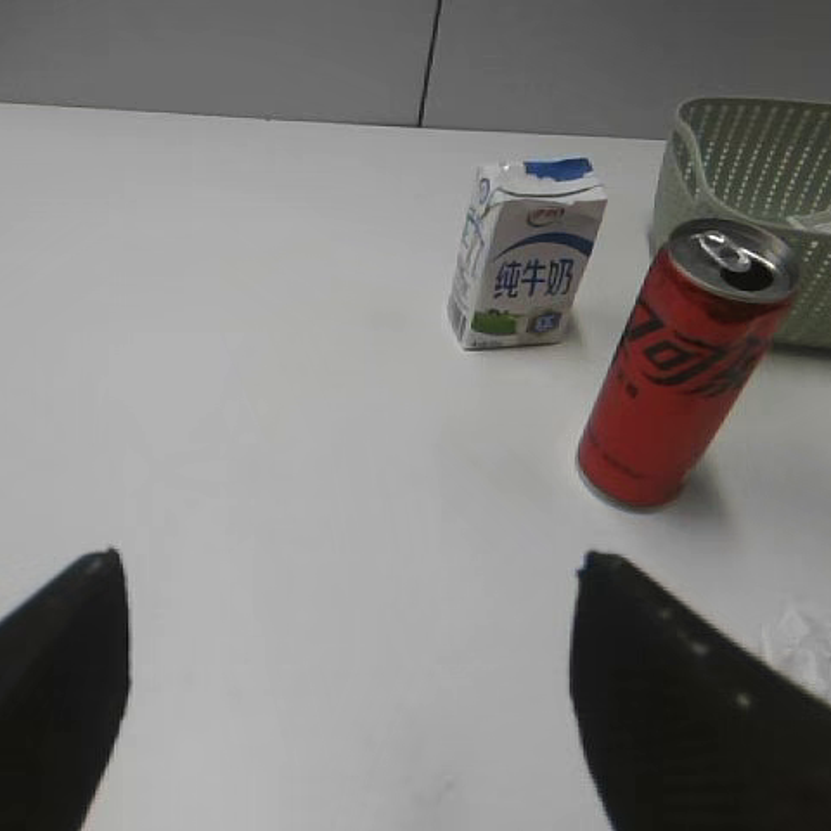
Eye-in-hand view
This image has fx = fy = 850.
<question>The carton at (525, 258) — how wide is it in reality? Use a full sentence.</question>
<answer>A grasp on the carton at (525, 258) requires a jaw opening of about 68 mm.</answer>
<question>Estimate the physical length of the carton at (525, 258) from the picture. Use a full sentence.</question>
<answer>Measured end to end, the carton at (525, 258) is approximately 107 mm.</answer>
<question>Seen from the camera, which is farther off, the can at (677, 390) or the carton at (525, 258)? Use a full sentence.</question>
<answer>Out of the can at (677, 390) and the carton at (525, 258), the one further from the camera is the carton.</answer>
